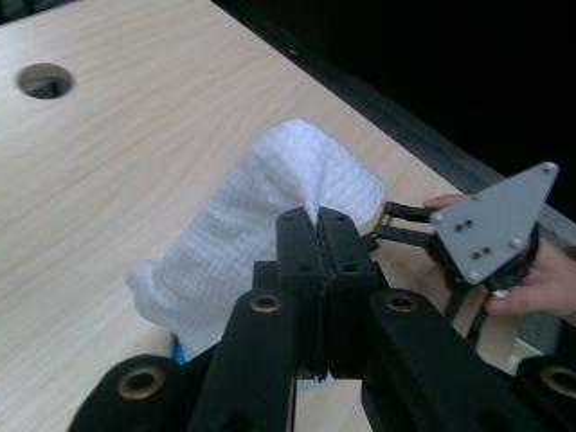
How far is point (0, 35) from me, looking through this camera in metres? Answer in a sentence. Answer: That's 0.378 m.
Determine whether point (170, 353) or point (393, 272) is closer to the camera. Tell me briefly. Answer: Point (170, 353), I think.
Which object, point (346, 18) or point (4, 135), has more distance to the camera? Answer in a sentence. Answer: That would be point (346, 18).
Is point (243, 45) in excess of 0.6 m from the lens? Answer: Nope.
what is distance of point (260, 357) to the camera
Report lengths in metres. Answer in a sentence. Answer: Its depth is about 0.057 m.
